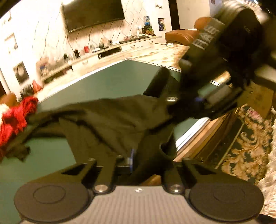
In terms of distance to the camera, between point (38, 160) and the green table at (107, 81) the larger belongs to the green table at (107, 81).
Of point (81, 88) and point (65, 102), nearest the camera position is point (65, 102).
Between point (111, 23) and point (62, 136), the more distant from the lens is point (111, 23).
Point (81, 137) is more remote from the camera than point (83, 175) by 6.8 inches.
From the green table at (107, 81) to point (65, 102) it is 6.6 inches.
